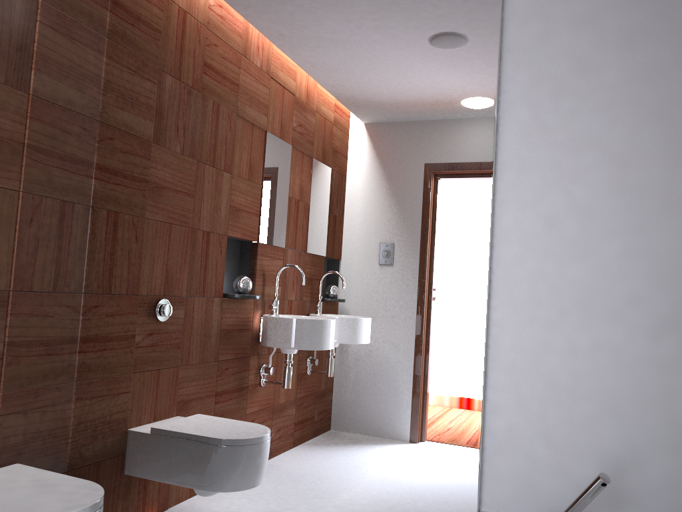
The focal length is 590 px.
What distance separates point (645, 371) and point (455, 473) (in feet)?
1.82

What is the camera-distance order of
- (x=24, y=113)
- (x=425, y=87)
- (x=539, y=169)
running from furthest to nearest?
(x=24, y=113) > (x=425, y=87) > (x=539, y=169)

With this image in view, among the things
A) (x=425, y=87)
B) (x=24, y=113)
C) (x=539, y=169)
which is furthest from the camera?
(x=24, y=113)

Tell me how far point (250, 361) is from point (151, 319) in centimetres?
41

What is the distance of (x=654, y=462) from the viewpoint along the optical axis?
145 cm

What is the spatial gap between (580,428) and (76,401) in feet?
5.48

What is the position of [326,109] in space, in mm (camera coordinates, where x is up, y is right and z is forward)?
(458, -45, 1840)

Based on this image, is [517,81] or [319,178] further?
[319,178]

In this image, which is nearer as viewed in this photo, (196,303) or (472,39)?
(472,39)

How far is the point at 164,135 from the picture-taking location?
2066 millimetres

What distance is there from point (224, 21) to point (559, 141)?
1181 mm

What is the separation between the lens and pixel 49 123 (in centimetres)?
198

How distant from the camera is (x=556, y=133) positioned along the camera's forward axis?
160 centimetres

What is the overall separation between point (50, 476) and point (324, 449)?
0.79 m

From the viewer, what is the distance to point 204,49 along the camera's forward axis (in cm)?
203

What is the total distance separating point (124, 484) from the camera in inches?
78.9

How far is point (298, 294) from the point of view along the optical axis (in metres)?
1.82

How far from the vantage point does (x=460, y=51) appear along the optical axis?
1.70 meters

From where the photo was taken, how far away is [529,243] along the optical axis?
1.60 meters

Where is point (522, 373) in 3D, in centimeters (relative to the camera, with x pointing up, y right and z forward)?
(-31, 49, 158)

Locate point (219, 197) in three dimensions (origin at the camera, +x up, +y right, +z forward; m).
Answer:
(0.19, -0.40, 1.96)

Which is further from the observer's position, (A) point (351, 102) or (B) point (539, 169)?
(A) point (351, 102)

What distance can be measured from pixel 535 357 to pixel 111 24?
74.4 inches
